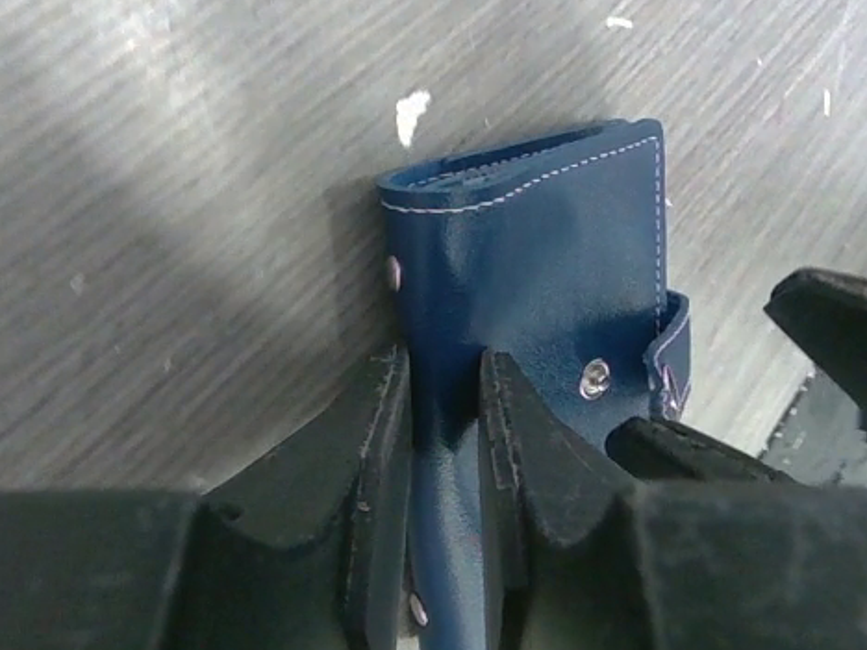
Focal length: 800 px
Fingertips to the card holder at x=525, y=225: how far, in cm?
3 centimetres
